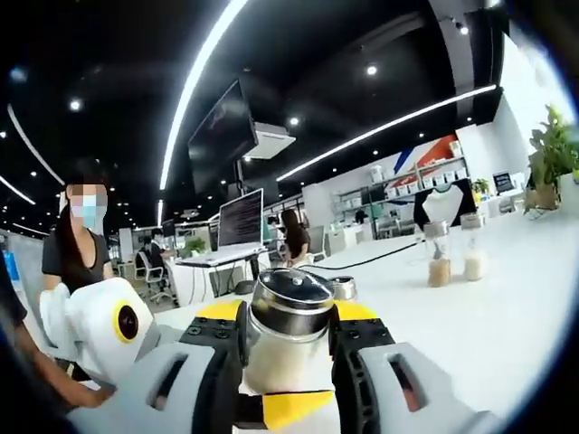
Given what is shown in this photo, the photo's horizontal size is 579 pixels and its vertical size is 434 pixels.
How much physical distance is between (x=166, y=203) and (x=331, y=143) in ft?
18.139

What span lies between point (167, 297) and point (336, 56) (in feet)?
16.112

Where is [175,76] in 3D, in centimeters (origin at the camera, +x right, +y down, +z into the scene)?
(-139.7, -177.4, 161.2)

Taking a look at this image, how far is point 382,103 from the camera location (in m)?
2.816

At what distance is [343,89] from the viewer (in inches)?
98.22

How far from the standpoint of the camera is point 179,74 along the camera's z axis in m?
1.608

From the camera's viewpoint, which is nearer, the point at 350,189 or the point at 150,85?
the point at 150,85

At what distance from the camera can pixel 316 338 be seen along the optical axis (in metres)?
0.091

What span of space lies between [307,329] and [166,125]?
349.6 cm

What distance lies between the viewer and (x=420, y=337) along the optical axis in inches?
6.03

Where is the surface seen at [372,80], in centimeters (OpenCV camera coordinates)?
(133.9, -213.7, 221.9)

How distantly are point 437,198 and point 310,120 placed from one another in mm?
3014

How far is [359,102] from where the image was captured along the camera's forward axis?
2.824 m

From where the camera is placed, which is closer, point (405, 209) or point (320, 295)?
point (320, 295)

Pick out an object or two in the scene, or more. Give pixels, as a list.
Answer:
- white table (507, 307)
- masked person (77, 244)

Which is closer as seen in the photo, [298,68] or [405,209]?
[298,68]

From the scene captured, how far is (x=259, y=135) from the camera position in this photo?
2856 mm

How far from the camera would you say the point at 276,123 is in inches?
129.27
